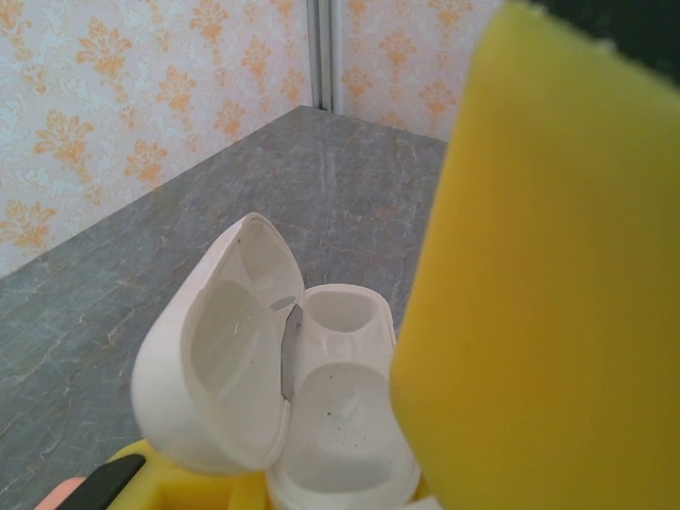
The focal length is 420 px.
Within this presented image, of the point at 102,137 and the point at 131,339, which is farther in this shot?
the point at 102,137

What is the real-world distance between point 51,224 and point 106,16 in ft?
0.702

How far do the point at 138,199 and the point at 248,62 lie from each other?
0.242 meters

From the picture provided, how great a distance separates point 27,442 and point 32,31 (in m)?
0.333

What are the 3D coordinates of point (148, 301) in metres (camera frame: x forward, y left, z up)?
(0.377, 0.169, -0.041)

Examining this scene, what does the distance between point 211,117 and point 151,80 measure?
100 millimetres

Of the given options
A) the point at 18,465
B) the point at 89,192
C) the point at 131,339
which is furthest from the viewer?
the point at 89,192

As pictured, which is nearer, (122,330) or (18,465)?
(18,465)

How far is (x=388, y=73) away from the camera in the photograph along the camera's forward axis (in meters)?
0.649

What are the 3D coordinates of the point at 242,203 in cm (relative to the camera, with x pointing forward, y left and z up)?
(48.9, 10.8, 6.1)

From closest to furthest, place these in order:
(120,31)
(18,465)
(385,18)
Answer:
(18,465) → (120,31) → (385,18)

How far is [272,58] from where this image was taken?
2.001ft

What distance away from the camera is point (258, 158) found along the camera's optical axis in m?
0.567

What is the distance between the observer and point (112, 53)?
1.375ft

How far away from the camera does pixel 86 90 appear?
411mm

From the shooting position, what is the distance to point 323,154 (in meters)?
0.571

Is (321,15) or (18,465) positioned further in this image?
(321,15)

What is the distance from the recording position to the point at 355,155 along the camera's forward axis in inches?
22.32

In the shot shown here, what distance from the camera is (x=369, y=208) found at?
18.69 inches

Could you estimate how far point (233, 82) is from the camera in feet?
1.848

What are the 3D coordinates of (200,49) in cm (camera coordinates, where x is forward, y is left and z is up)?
(50.2, 16.3, 25.0)

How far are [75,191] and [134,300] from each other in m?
0.152

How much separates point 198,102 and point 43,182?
0.676ft
